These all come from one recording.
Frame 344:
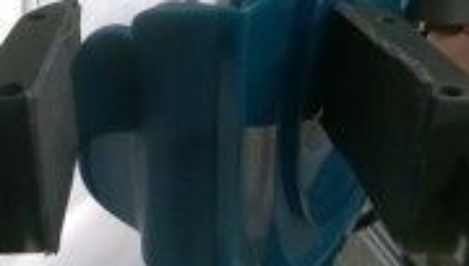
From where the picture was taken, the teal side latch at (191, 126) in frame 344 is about 3.9 inches away.
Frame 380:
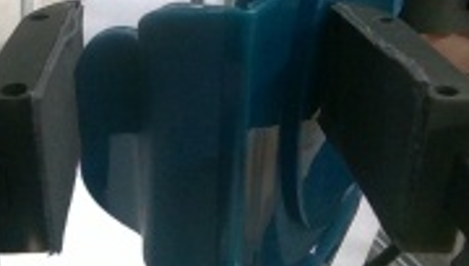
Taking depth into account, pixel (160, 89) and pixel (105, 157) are 1.0 inches apart.
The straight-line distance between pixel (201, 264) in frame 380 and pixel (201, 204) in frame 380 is 0.5 inches.
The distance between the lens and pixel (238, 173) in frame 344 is 4.0 inches.
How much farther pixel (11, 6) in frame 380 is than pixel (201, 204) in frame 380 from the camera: 11.7 inches.
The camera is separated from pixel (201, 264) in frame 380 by 4.2 inches.
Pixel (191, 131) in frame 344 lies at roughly 3.9 inches from the camera.
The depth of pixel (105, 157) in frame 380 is 4.5 inches.
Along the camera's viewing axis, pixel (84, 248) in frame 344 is 9.6 inches out.
